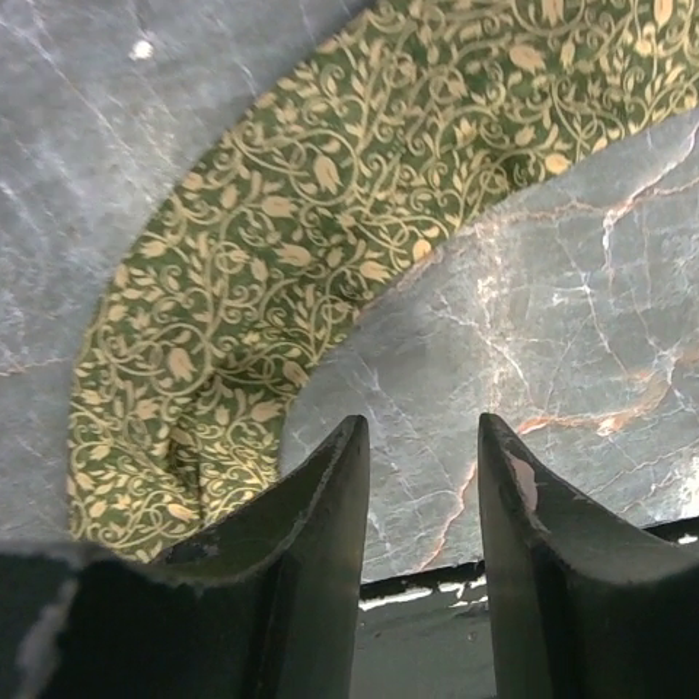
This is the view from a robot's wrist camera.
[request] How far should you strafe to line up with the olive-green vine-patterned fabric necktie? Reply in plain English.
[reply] 0.009 metres to the right to line up with the olive-green vine-patterned fabric necktie.
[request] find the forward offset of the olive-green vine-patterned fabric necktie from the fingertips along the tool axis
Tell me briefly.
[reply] 0.057 metres more.
